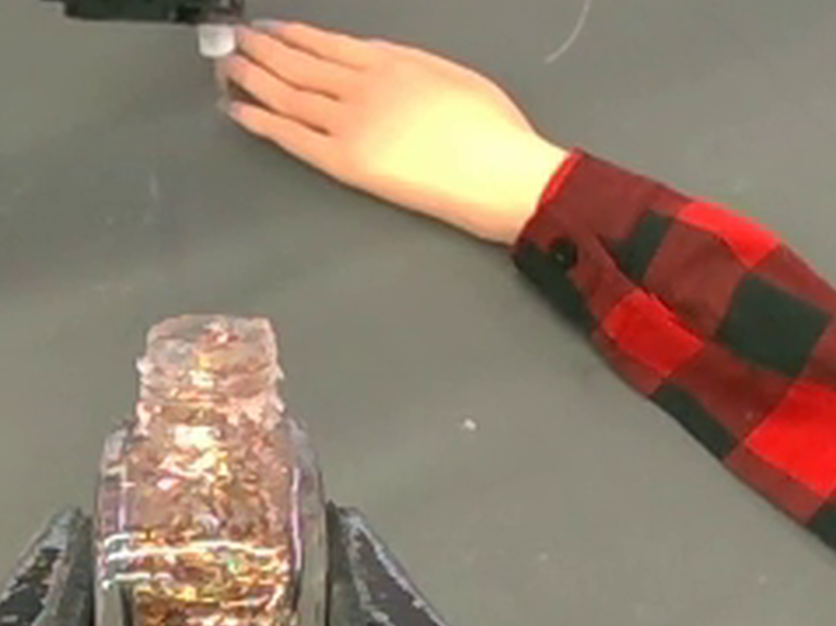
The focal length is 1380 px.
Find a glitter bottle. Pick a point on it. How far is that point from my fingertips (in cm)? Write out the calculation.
Where the fingertips would meet: at (220, 540), depth: about 14.9 cm
Glitter bottle: at (211, 501), depth: about 12.0 cm
Forward = object depth - fingertip depth = 12.0 - 14.9 = -2.9 cm
Right of the fingertips: about 0.0 cm
Down from the fingertips: about -0.7 cm
Distance = sqrt(forward^2 + right^2 + down^2) = sqrt((-2.9)^2 + 0.0^2 + (-0.7)^2) = 3.0 cm
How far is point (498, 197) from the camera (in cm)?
57.5
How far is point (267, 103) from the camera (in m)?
0.64
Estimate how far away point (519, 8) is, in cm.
69.7
